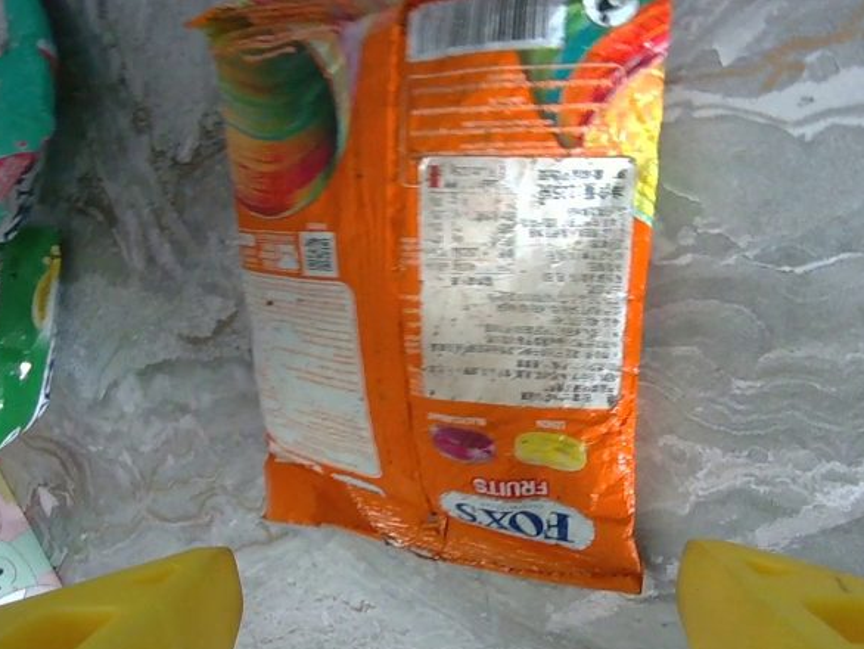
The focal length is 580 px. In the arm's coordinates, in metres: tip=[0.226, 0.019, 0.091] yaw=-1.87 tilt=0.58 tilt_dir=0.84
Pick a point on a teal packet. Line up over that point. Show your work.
Teal packet: at (16, 49)
Spot straight below the gripper: (579, 451)
Error right in the image ≈ -0.197 m
Error up in the image ≈ 0.119 m
Image right, in the arm's axes = (cos(yaw), sin(yaw)) = (cos(-1.87), sin(-1.87)) = (-0.295, -0.956)
Image up, in the arm's axes = (-sin(yaw), cos(yaw)) = (0.956, -0.295)
Move = error right × image right + error up × image up = -0.197 × (-0.295, -0.956) + 0.119 × (0.956, -0.295) = (0.172, 0.153) m
New position = tip + move = (0.226, 0.019) + (0.172, 0.153) = (0.398, 0.172) m
Length of the move = √(0.172² + 0.153²) = 0.230 m
Lined up already (within 0.02 m)? 0.230 ≥ 0.02, so no
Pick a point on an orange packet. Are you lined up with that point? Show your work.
Orange packet: at (443, 160)
Spot straight below the gripper: (579, 451)
Error right in the image ≈ -0.029 m
Error up in the image ≈ 0.071 m
Image right, in the arm's axes = (cos(yaw), sin(yaw)) = (cos(-1.87), sin(-1.87)) = (-0.295, -0.956)
Image up, in the arm's axes = (-sin(yaw), cos(yaw)) = (0.956, -0.295)
Move = error right × image right + error up × image up = -0.029 × (-0.295, -0.956) + 0.071 × (0.956, -0.295) = (0.076, 0.007) m
New position = tip + move = (0.226, 0.019) + (0.076, 0.007) = (0.302, 0.026) m
Length of the move = √(0.076² + 0.007²) = 0.076 m
Lined up (within 0.02 m)? 0.076 ≥ 0.02, so no
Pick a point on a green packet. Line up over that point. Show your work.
Green packet: at (19, 270)
Spot straight below the gripper: (579, 451)
Error right in the image ≈ -0.248 m
Error up in the image ≈ 0.042 m
Image right, in the arm's axes = (cos(yaw), sin(yaw)) = (cos(-1.87), sin(-1.87)) = (-0.295, -0.956)
Image up, in the arm's axes = (-sin(yaw), cos(yaw)) = (0.956, -0.295)
Move = error right × image right + error up × image up = -0.248 × (-0.295, -0.956) + 0.042 × (0.956, -0.295) = (0.113, 0.225) m
New position = tip + move = (0.226, 0.019) + (0.113, 0.225) = (0.339, 0.244) m
Length of the move = √(0.113² + 0.225²) = 0.252 m
Lined up already (within 0.02 m)? 0.252 ≥ 0.02, so no
